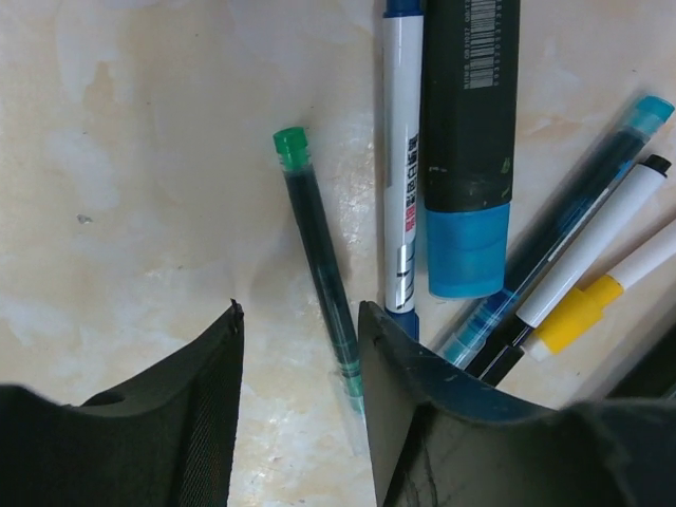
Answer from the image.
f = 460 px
(1) Where is the yellow cap located at <575, 316> left-right relative to the gripper fingers, and how far in metres?
Solution: Approximately 0.102 m right.
(2) Where is the blue cap located at <466, 235> left-right relative to the gripper fingers, and how far in metres?
Solution: Approximately 0.050 m right.
(3) How far does the hand have to reach forward to get level with the blue cap located at <466, 235> in metres?
Solution: Looks like 0.015 m.
